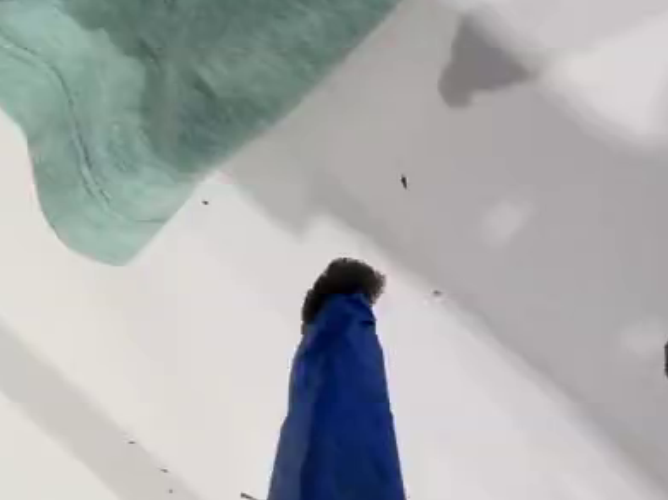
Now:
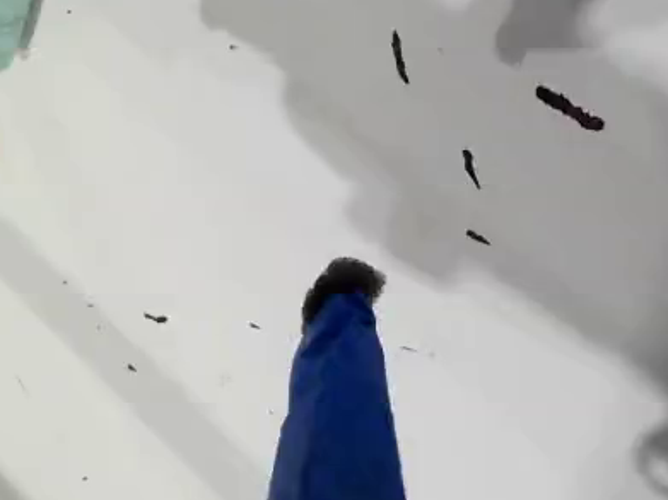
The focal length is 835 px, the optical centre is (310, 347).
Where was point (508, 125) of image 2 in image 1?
out of view
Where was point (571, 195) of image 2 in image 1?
out of view
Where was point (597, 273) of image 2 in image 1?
out of view
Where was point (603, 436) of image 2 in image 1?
out of view
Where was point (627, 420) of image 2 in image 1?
out of view
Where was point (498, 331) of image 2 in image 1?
out of view
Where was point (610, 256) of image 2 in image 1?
out of view
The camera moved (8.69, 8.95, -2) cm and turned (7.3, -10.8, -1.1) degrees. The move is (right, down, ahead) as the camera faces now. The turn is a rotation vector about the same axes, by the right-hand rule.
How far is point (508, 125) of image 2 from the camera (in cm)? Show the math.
Same point in image 1: out of view, so can't triangulate
Depth ≈ 17.2 cm
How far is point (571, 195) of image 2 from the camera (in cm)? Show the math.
Same point in image 1: out of view, so can't triangulate
Depth ≈ 17.3 cm
